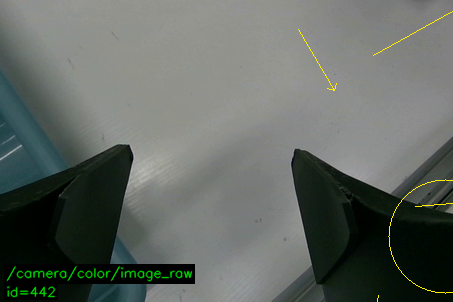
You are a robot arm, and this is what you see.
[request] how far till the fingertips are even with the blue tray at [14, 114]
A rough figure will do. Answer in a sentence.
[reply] Moving straight along its axis, the tool tip reaches the level of the blue tray at [14, 114] after 86mm.
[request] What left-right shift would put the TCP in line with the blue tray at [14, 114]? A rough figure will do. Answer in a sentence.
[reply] I need to move sideways to line up with the blue tray at [14, 114], and the move is 175mm left.
